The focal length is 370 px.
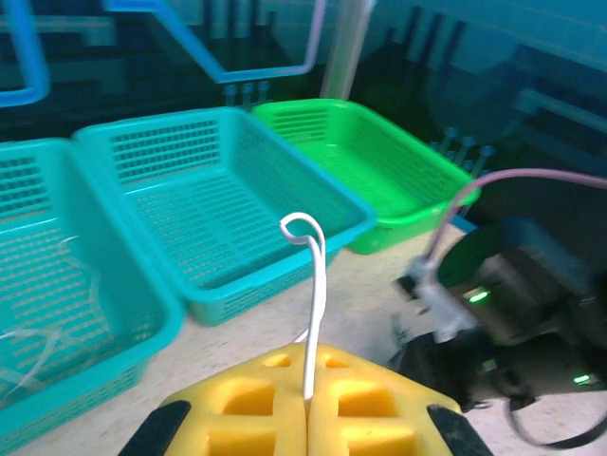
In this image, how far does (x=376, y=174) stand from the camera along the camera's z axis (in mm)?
746

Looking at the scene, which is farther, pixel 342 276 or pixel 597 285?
pixel 342 276

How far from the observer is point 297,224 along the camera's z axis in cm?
55.9

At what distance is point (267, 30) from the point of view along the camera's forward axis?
0.629m

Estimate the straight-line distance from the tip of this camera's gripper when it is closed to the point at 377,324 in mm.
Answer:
396

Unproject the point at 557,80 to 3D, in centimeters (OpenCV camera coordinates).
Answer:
(37.3, -21.6, 53.6)

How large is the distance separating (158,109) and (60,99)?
0.448ft

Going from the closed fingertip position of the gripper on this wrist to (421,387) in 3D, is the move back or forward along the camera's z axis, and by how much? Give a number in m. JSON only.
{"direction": "back", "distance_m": 0.023}

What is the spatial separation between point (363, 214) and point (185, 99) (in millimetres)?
352

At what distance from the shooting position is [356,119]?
0.774 metres

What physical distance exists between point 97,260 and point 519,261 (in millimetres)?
423

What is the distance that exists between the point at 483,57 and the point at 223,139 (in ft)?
1.476

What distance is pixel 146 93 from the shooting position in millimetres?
545

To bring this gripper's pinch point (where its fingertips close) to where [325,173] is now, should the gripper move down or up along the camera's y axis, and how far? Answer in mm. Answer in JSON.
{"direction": "up", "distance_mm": 110}

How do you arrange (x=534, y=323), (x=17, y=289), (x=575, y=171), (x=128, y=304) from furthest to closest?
(x=575, y=171) → (x=17, y=289) → (x=128, y=304) → (x=534, y=323)

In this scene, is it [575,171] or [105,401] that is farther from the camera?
[575,171]

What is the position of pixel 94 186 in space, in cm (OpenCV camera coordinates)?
(-23.3, -4.5, 40.8)

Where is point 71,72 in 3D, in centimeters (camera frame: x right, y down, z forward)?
(-29.4, -19.6, 46.3)

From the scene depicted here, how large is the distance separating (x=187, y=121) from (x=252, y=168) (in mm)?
126

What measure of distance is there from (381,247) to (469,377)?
0.958 ft

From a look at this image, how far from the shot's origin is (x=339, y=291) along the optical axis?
500 mm

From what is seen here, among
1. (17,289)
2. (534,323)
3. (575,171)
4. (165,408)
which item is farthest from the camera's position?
(575,171)

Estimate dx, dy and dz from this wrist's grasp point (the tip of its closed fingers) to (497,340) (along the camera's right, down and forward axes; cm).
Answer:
(12.5, 3.9, 14.5)

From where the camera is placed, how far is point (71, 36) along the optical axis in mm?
442

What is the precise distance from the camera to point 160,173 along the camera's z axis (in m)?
0.589

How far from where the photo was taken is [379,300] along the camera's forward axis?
50.0cm

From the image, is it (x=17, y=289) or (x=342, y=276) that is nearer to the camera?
(x=17, y=289)
